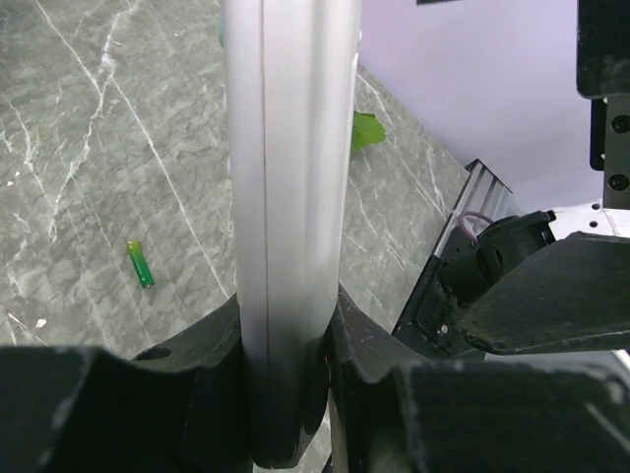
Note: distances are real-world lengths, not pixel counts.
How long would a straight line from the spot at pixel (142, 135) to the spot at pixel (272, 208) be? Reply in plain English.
Going straight from the spot at pixel (142, 135) to the spot at pixel (272, 208) covers 38 centimeters.
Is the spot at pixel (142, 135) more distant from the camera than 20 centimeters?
yes
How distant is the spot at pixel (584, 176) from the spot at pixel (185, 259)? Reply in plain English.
The Euclidean distance from the spot at pixel (185, 259) to the spot at pixel (584, 176) measures 63 centimeters.
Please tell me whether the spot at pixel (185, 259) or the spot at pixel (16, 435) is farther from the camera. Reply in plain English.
When the spot at pixel (185, 259) and the spot at pixel (16, 435) are compared by camera distance, the farther is the spot at pixel (185, 259).
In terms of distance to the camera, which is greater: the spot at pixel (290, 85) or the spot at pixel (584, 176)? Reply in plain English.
Ranking the spot at pixel (290, 85) and the spot at pixel (584, 176) by depth, the farther comes out as the spot at pixel (584, 176).
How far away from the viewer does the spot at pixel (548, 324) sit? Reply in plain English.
The distance between the lens and the spot at pixel (548, 324) is 9 centimeters.
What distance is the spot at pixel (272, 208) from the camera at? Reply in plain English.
In this image, the depth of the spot at pixel (272, 208) is roughly 6 centimeters.
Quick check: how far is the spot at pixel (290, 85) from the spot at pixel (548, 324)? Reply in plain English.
Taking depth into account, the spot at pixel (290, 85) and the spot at pixel (548, 324) are 8 centimeters apart.
